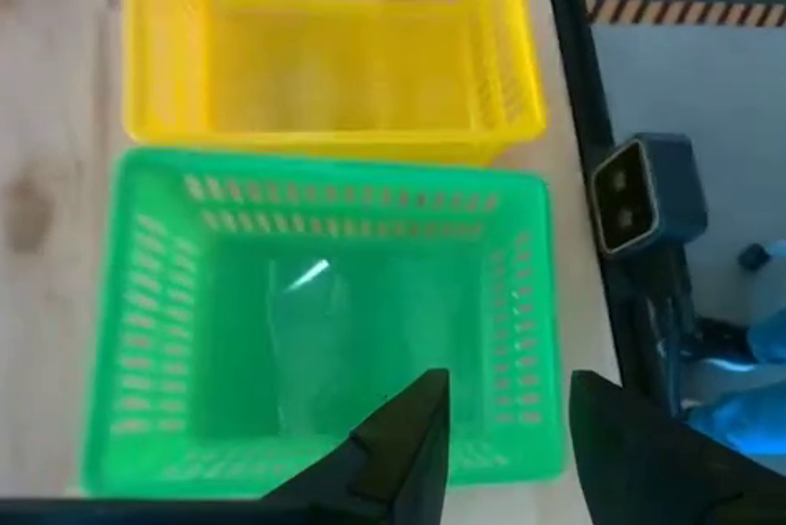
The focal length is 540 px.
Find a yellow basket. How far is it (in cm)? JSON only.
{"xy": [369, 80], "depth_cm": 26.9}
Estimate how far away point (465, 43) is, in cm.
28.3
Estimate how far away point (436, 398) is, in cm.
8.9
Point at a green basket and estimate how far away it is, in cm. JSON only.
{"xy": [318, 279], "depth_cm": 24.1}
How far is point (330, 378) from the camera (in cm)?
23.3
